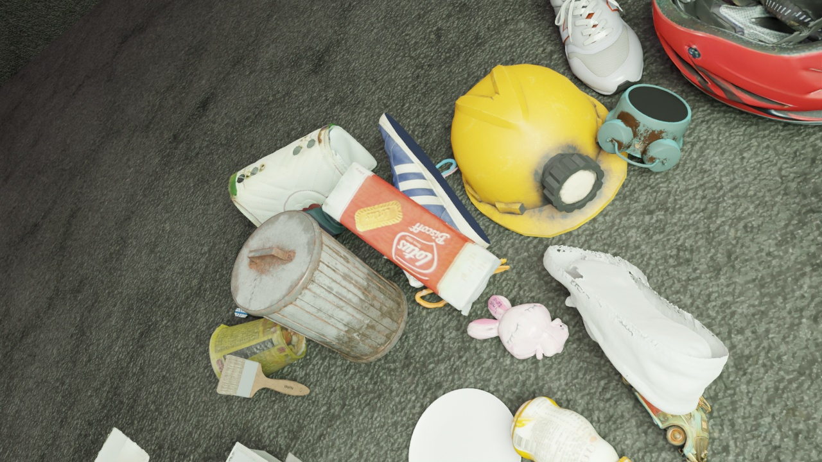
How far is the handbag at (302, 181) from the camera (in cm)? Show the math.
Opposite edges: (238, 209), (362, 145)
Real size across the line of sight ≈ 21.6 cm
Size in pixels = sqrt((362 - 238)^2 + (209 - 145)^2) = 140 px
Focal length ≈ 590 px
Distance = focal length * real size / size in pixels = 590 * 21.6 / 140 = 91.0 cm
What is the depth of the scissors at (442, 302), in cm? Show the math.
Opposite edges: (417, 303), (510, 267)
Real size across the line of sight ≈ 12.3 cm
Size in pixels = sqrt((510 - 417)^2 + (303 - 267)^2) = 100 px
Distance = focal length * real size / size in pixels = 590 * 12.3 / 100 = 72.6 cm
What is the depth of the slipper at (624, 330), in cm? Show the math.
Opposite edges: (546, 250), (705, 389)
Real size across the line of sight ≈ 20.1 cm
Size in pixels = sqrt((705 - 546)^2 + (389 - 250)^2) = 211 px
Distance = focal length * real size / size in pixels = 590 * 20.1 / 211 = 56.2 cm
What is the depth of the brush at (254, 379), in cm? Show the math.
Opposite edges: (221, 372), (307, 394)
Real size across the line of sight ≈ 11.3 cm
Size in pixels = sqrt((307 - 221)^2 + (394 - 372)^2) = 89 px
Distance = focal length * real size / size in pixels = 590 * 11.3 / 89 = 74.9 cm
